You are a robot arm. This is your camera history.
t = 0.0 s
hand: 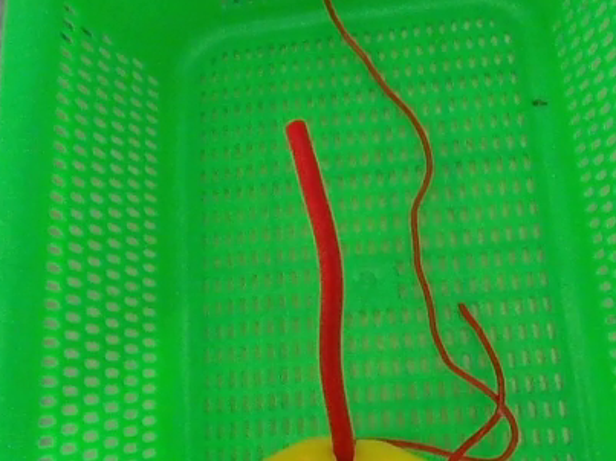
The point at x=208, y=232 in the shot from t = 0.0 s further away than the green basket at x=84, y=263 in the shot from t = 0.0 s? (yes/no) yes
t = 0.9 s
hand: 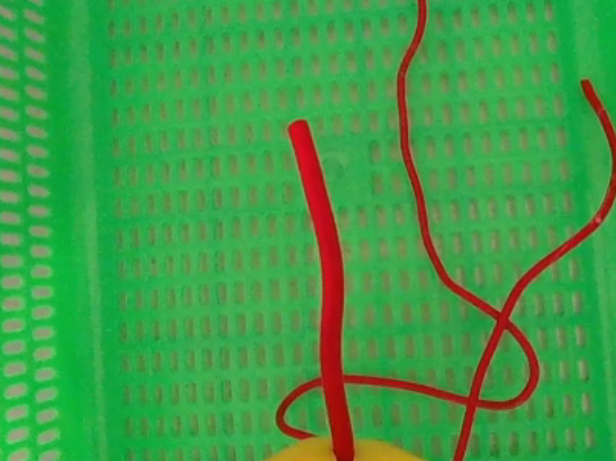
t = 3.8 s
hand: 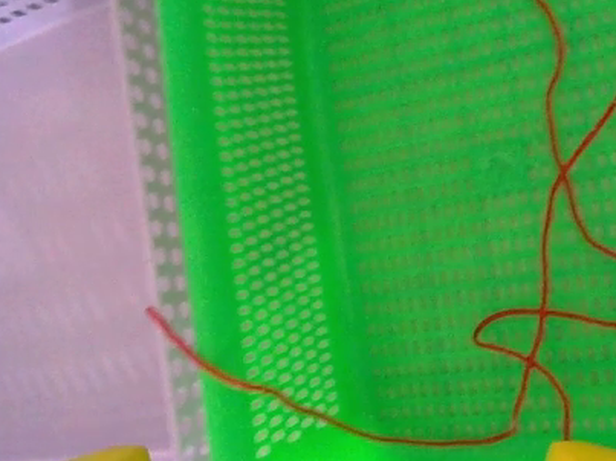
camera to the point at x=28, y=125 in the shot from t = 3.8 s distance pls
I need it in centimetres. I'd estimate 44.5 cm.
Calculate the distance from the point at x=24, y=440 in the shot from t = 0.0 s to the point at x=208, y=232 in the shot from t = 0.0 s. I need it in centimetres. Around 13.2 cm.
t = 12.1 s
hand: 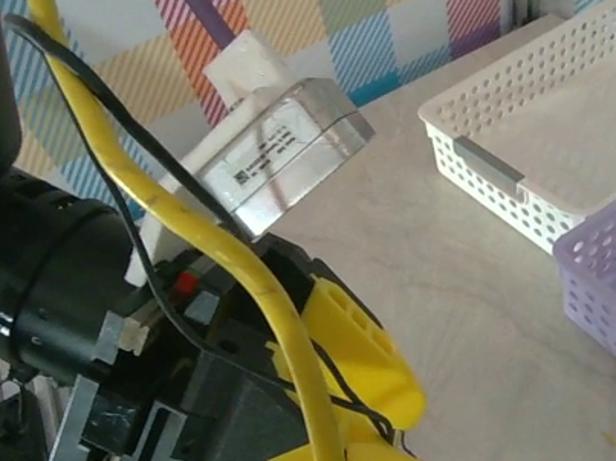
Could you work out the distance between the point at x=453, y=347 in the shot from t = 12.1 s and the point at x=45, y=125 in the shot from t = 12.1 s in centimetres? About 47.4 cm.
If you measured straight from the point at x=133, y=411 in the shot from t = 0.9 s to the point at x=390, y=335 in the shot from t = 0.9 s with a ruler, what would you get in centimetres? Approximately 9.9 cm.
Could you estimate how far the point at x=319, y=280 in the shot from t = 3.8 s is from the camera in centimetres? It's roughly 33.2 cm from the lens.
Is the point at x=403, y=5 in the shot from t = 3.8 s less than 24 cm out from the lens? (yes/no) no
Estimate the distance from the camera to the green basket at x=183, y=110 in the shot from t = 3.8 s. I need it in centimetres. Its depth is about 27.5 cm.
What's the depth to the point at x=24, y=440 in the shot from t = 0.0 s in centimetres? Close to 21.3 cm.
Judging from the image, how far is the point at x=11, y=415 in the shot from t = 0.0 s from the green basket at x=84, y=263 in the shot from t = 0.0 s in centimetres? Just about 6.7 cm.
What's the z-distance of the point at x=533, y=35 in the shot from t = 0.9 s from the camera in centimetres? 21.2 cm.
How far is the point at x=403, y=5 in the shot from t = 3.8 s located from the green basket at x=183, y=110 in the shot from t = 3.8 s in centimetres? The distance is about 14.1 cm.
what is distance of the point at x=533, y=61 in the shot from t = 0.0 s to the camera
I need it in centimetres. Around 29.8 cm.
